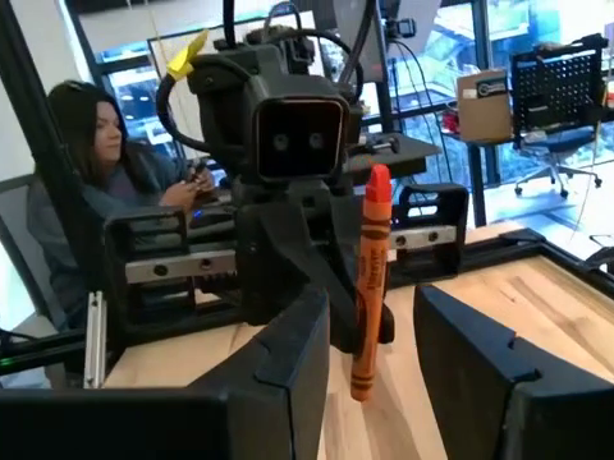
dist the surface at (x=555, y=320) to the crayon at (x=367, y=288)?
A: 24 centimeters
B: 105 centimeters
C: 50 centimeters
D: 218 centimeters
Answer: C
Length of the straight line joining the surface at (x=464, y=193) and the surface at (x=108, y=65)?
A: 123 centimeters
B: 379 centimeters
C: 665 centimeters
D: 216 centimeters
Answer: B
Let me know the depth of the crayon at (x=367, y=288).
A: 13 centimeters
B: 6 centimeters
Answer: A
Next, the distance between the surface at (x=463, y=110) and the surface at (x=537, y=336).
A: 646 centimeters
B: 358 centimeters
C: 1166 centimeters
D: 199 centimeters
Answer: D
What's the camera depth reading for the surface at (x=537, y=336)?
A: 31 centimeters
B: 49 centimeters
Answer: B
What's the z-distance of the surface at (x=464, y=193) from the camera?
A: 22 centimeters
B: 64 centimeters
C: 38 centimeters
D: 108 centimeters
Answer: A
How do the surface at (x=463, y=110) and the surface at (x=555, y=320) compare, which is closer to the camera?
A: the surface at (x=555, y=320)
B: the surface at (x=463, y=110)
Answer: A
